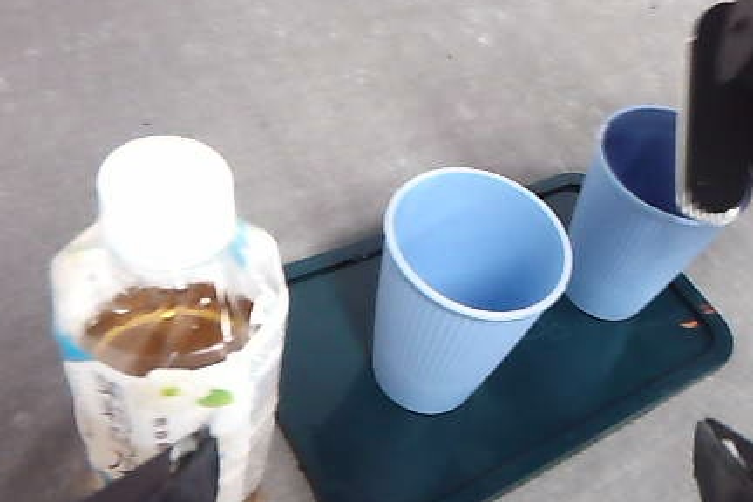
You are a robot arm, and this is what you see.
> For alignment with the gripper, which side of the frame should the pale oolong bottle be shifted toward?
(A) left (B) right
B
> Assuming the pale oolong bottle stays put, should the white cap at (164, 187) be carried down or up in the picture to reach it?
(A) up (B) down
B
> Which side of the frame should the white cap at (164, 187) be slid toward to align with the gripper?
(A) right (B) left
A
